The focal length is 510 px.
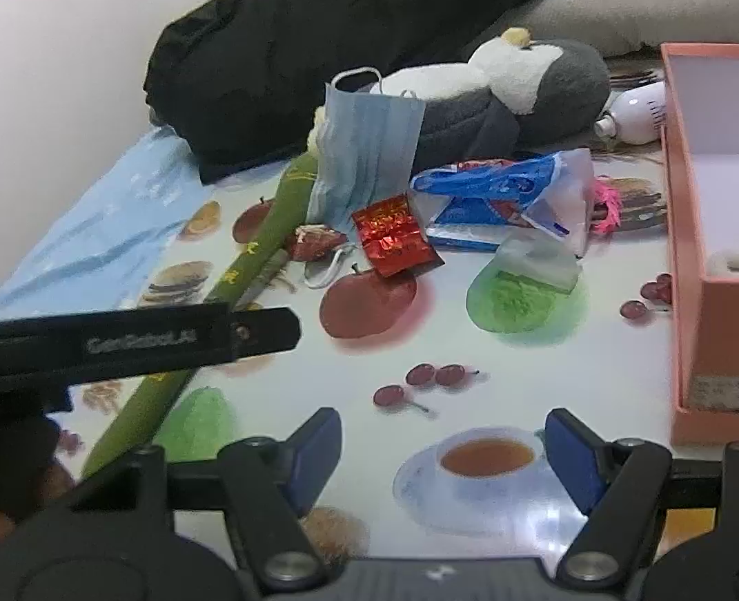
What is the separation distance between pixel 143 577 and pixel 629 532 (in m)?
0.06

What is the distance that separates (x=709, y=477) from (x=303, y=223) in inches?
18.29

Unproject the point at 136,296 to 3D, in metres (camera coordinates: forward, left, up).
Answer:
(0.563, 0.277, 0.004)

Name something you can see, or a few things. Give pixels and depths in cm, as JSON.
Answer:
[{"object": "black coat", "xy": [352, 28], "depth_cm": 62.4}, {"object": "grey quilt", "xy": [731, 0], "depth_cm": 49.1}, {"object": "blue plastic bag", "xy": [496, 193], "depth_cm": 39.1}, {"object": "white bottle", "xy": [638, 110], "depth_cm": 43.9}, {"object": "blue face mask", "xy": [369, 152], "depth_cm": 45.6}, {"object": "long green padded stick", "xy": [248, 269], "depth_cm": 46.6}]

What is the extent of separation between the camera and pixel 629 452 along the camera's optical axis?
8.5 cm

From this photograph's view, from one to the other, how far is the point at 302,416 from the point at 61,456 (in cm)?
26.5

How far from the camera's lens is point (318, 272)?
0.47 m

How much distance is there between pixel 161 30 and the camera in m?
1.65

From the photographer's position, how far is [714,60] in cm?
35.1

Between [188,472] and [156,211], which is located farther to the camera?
[156,211]

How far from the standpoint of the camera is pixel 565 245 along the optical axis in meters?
0.37

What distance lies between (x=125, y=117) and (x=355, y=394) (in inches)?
63.59

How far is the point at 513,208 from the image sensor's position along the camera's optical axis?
405mm

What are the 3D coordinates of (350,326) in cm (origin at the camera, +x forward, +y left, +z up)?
(40.7, 1.5, -2.0)

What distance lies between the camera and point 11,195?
46.07 inches

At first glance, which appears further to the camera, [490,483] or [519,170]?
[519,170]

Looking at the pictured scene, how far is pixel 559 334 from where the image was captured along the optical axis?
330 millimetres

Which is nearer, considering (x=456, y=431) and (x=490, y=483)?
(x=490, y=483)
